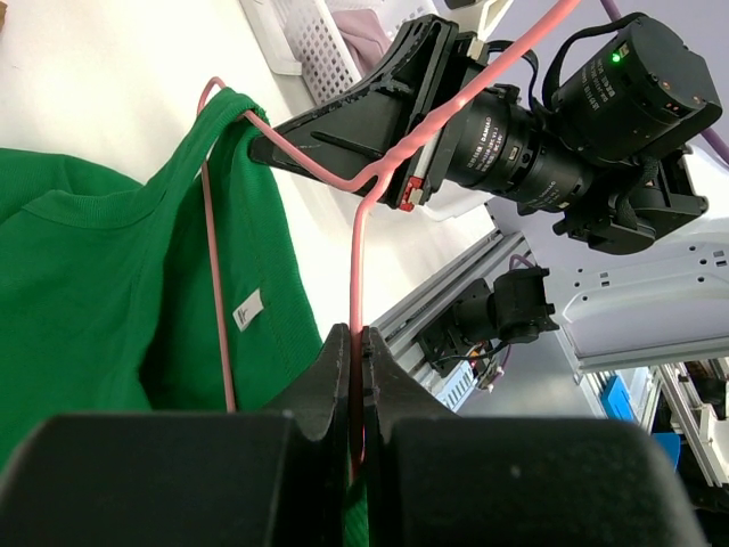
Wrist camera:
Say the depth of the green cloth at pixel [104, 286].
31.2 centimetres
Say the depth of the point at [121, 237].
31.1 centimetres
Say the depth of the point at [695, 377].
130.5 centimetres
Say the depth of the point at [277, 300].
19.2 centimetres
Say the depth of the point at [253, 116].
23.2 centimetres
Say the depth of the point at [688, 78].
22.0 centimetres
